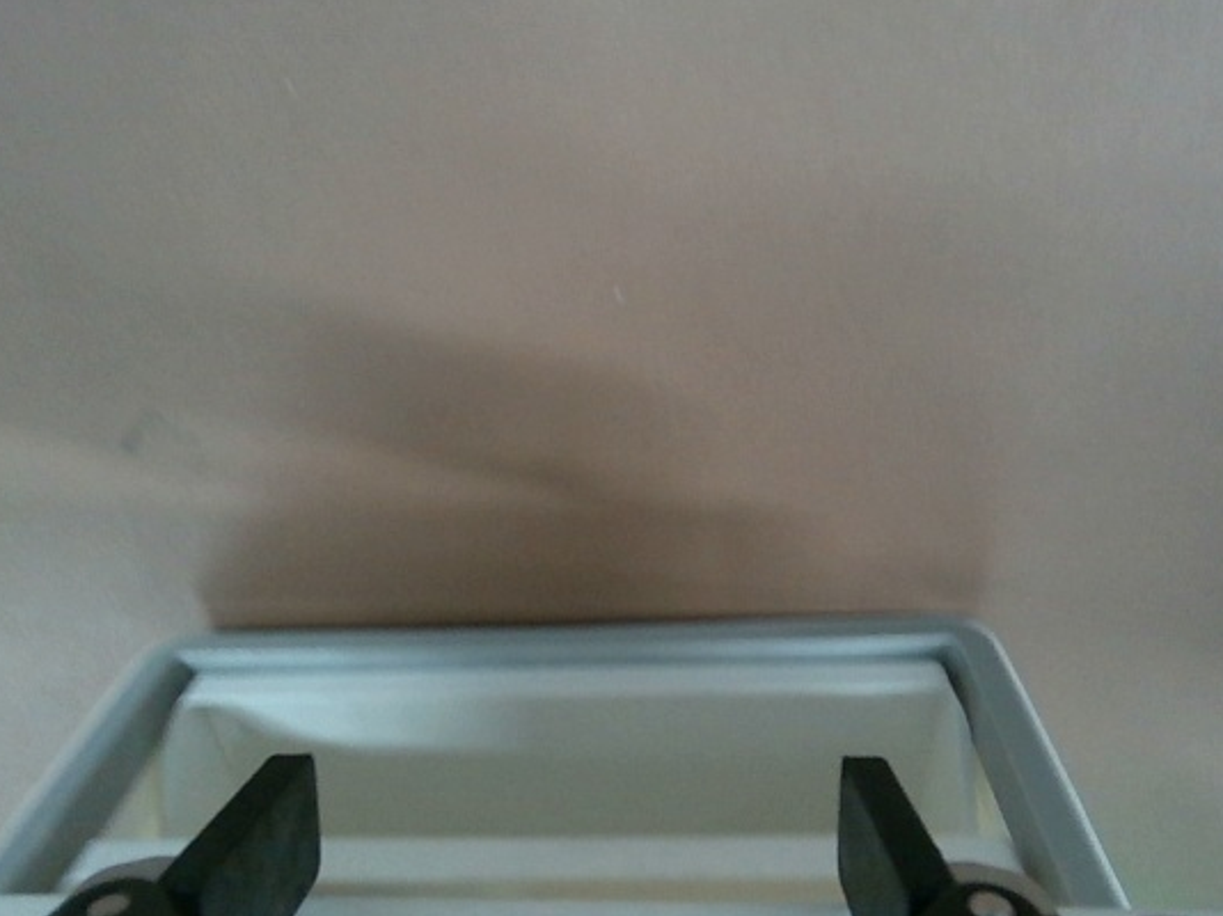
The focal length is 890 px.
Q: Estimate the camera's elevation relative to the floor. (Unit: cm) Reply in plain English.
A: It's 23.4 cm up.
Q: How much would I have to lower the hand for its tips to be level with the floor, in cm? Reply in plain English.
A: The tips are 12.5 cm up.
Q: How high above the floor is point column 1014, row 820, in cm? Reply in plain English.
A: Its height is 7.7 cm.
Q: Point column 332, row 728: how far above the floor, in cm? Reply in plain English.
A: It's 2.3 cm up.
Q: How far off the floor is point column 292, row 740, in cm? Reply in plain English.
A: It's 2.4 cm up.
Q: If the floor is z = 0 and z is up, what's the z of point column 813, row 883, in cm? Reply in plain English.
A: Its height is 9.4 cm.
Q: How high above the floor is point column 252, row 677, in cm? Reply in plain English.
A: It's 1.9 cm up.
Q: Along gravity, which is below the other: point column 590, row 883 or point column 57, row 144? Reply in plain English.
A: It's point column 57, row 144.
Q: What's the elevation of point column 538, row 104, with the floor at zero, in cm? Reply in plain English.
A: Its height is 0.0 cm.
